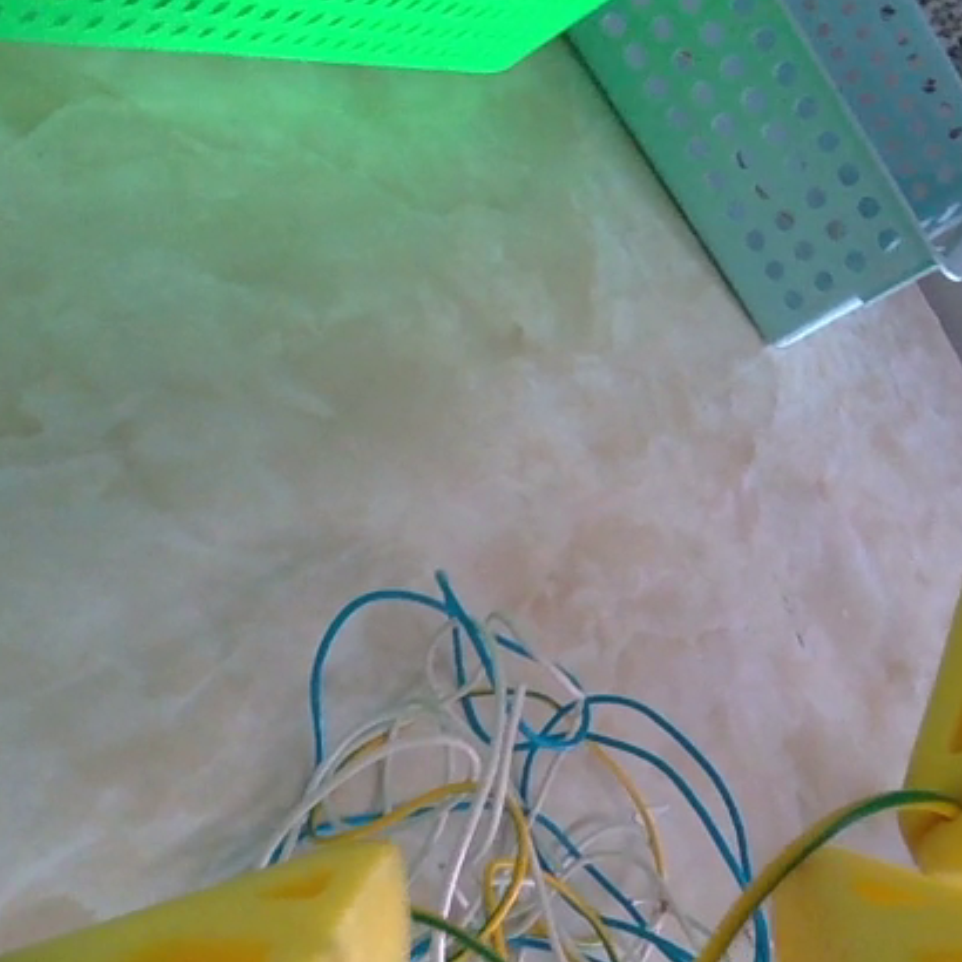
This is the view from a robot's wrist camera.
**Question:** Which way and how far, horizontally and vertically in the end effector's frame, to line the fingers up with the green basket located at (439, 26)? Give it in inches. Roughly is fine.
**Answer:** Go 2 inches to the left and 4 inches up.

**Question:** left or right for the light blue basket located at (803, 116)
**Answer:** Right, that's it.

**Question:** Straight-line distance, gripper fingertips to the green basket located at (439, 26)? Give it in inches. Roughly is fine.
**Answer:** It's 10 inches.

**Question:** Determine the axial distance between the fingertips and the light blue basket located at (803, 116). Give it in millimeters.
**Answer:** It's 321 millimeters.

